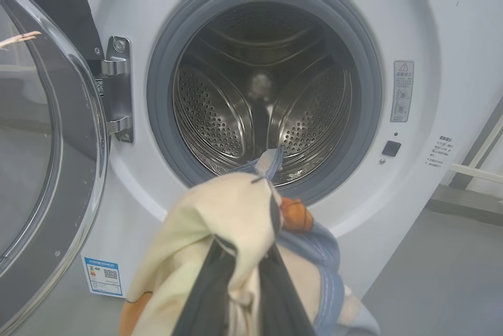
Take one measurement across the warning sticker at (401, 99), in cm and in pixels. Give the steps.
True size ≈ 8.2 cm
Endpoints: (400, 121), (404, 61)
Apparent size = √((404 − 400)² + (121 − 61)²) = 60 px
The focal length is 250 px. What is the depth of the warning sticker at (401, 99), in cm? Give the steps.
Depth = focal length × true size / apparent size = 250 × 8.2 / 60 = 34.2 cm
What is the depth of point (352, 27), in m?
0.31
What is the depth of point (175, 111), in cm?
42.5
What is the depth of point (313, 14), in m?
0.31
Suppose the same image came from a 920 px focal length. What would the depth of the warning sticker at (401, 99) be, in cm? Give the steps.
Depth = focal length × true size / apparent size = 920 × 8.2 / 60 = 125.7 cm
